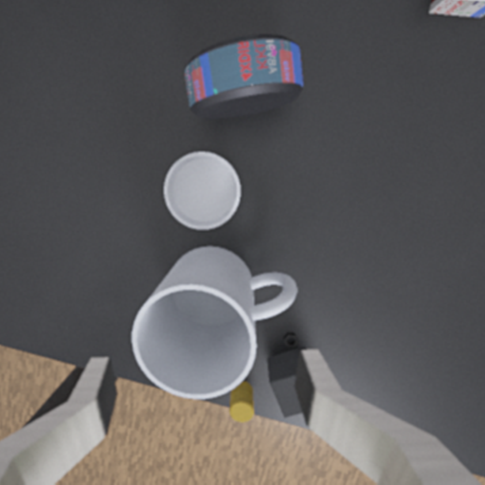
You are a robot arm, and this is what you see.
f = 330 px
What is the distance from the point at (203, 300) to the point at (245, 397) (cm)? 10.3
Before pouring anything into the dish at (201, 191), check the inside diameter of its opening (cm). 6.3
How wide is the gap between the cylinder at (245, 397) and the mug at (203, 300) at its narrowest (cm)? 6.5
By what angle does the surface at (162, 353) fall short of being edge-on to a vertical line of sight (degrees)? 0
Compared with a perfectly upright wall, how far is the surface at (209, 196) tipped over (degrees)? 90
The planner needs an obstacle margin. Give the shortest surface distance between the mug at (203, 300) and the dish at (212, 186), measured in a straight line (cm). 2.1
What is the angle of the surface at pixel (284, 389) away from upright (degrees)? 90
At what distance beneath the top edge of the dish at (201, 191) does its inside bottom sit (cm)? 1.3
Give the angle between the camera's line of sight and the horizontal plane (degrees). 77
